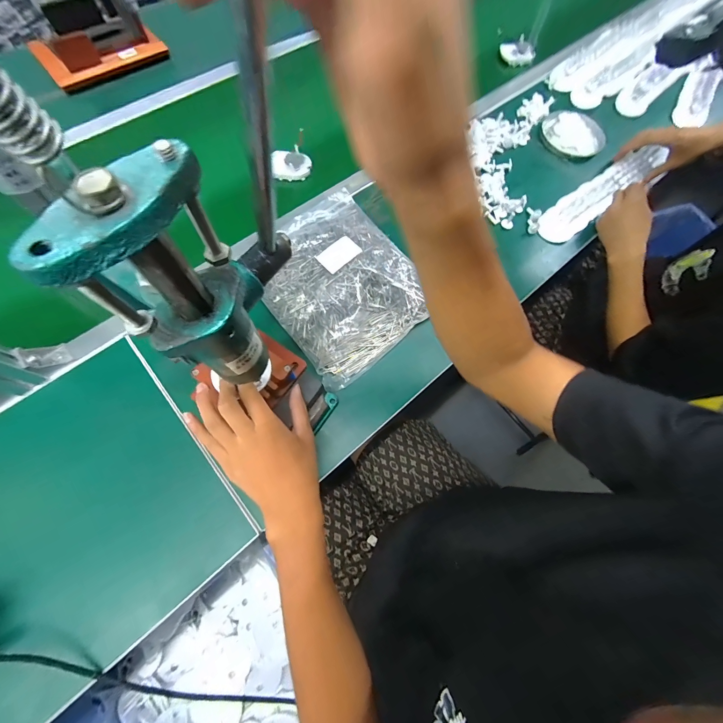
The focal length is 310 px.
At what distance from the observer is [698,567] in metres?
0.188

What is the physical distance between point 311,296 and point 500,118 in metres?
0.575

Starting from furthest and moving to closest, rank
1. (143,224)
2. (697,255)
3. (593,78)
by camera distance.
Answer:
(593,78)
(697,255)
(143,224)

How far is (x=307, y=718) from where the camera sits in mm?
290

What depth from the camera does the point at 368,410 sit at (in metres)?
0.728

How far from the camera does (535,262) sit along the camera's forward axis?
563 mm

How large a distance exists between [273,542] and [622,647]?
0.274m

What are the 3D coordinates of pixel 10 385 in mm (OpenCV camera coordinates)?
(-454, 31, 406)

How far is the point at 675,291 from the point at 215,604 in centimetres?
98.7

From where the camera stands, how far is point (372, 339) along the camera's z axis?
1.561 ft

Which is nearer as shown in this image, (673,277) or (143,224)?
(143,224)

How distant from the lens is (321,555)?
317 millimetres

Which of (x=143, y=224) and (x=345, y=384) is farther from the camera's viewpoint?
(x=345, y=384)

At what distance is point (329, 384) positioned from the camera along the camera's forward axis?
1.426ft

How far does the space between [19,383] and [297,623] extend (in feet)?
1.514

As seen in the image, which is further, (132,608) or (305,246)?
(132,608)

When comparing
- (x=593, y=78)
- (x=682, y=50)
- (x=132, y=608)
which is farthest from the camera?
(x=593, y=78)

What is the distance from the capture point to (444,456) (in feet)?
1.964

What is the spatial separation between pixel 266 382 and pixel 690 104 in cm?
115.4

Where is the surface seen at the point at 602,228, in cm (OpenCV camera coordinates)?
(44.0, -24.3, 57.5)

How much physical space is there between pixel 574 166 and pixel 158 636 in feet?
4.049

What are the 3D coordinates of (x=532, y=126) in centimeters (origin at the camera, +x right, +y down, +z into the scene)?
(35.9, -49.3, 66.0)

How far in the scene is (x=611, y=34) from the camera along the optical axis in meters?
0.757
